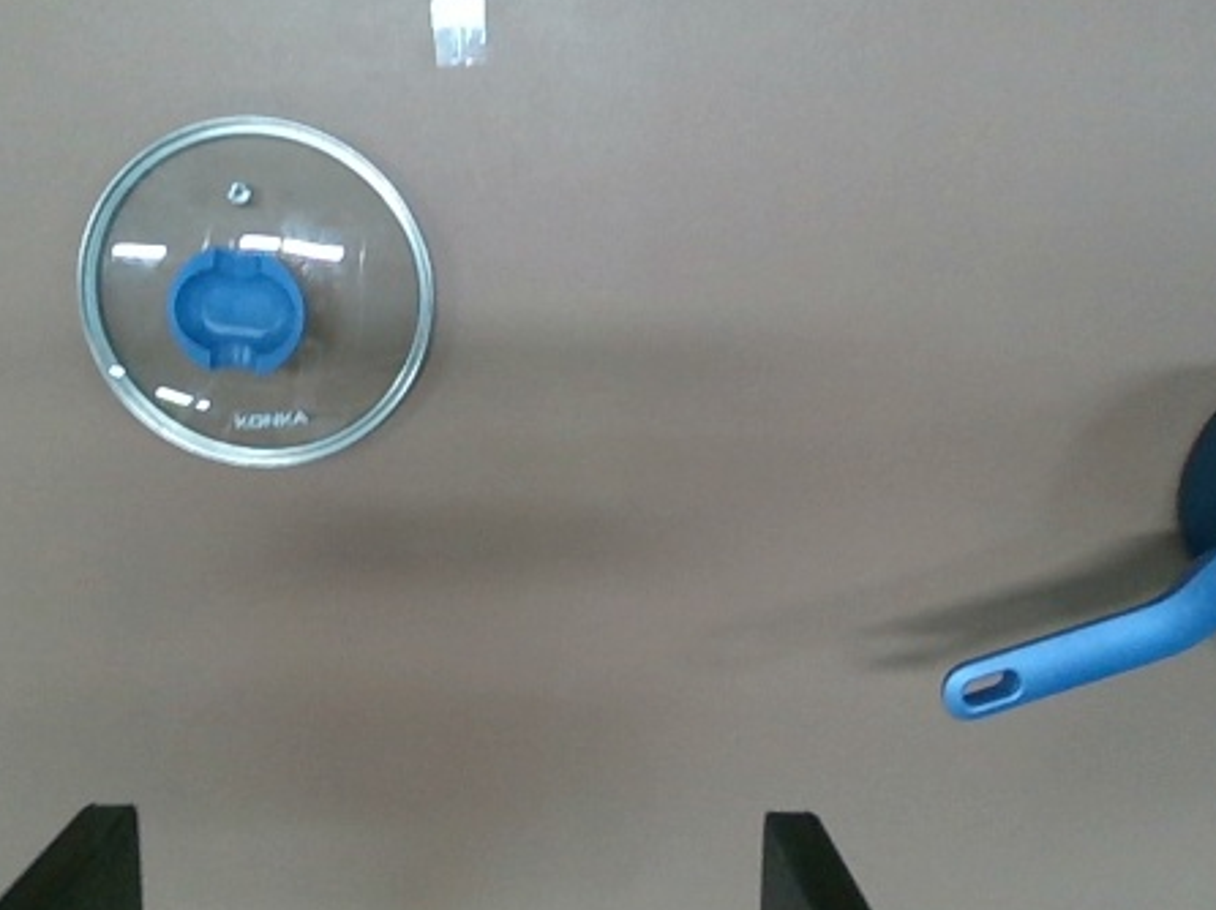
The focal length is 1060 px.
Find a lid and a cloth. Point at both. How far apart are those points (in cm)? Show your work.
Lid: pixel (257, 292), depth ≈ 47.3 cm
Cloth: pixel (453, 31), depth ≈ 49.7 cm
Gap in the image plane ≈ 15.3 cm
Depth gap = 49.7 − 47.3 = 2.4 cm
Straight-line distance = √(gap in the image plane² + depth gap²) = √(15.3² + 2.4²) = 15.5 cm
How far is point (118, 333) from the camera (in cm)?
52.3
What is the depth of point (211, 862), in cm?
60.8
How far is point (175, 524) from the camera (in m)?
0.554
